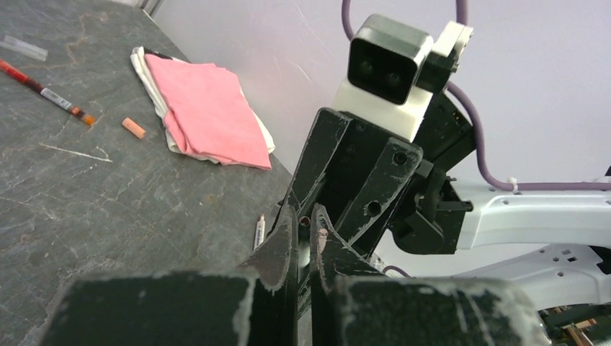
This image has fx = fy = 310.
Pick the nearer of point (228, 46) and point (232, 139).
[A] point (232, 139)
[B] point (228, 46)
A
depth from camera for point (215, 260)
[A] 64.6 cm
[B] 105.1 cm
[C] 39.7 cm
C
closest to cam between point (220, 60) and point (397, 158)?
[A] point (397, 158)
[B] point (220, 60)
A
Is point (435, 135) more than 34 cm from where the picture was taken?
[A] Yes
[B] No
B
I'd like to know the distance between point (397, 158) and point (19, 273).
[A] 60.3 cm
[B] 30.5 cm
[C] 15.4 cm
B
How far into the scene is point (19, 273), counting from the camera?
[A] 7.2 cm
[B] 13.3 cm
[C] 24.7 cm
C
